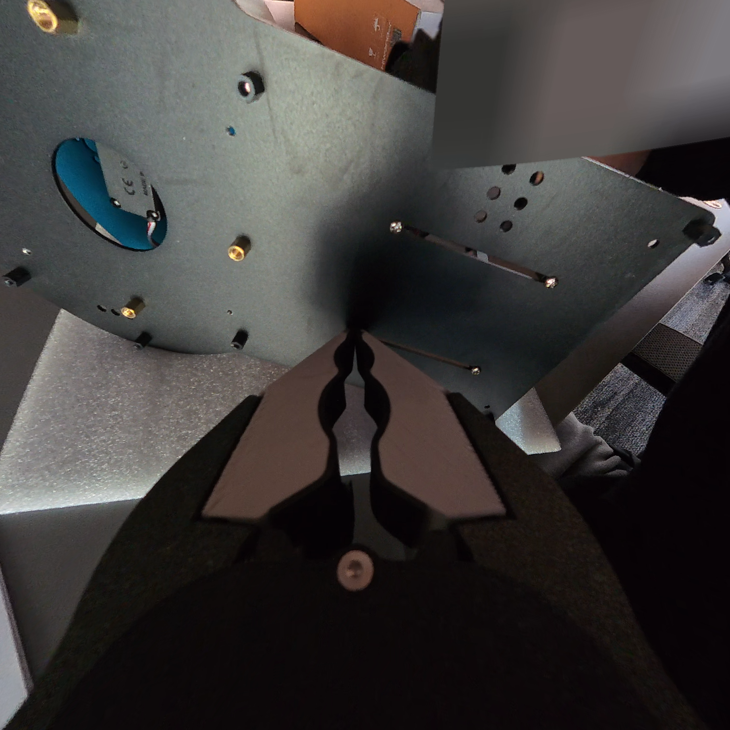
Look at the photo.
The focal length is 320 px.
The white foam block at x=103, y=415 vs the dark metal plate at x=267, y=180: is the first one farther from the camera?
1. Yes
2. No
1. Yes
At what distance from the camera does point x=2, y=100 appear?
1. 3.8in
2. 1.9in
1. 3.8in
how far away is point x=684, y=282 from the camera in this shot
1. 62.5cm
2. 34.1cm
2. 34.1cm
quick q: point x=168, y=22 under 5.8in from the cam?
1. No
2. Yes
2. Yes
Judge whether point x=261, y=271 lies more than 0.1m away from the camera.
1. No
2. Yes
2. Yes
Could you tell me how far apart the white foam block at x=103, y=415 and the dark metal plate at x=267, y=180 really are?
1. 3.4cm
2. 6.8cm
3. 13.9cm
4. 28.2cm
3. 13.9cm
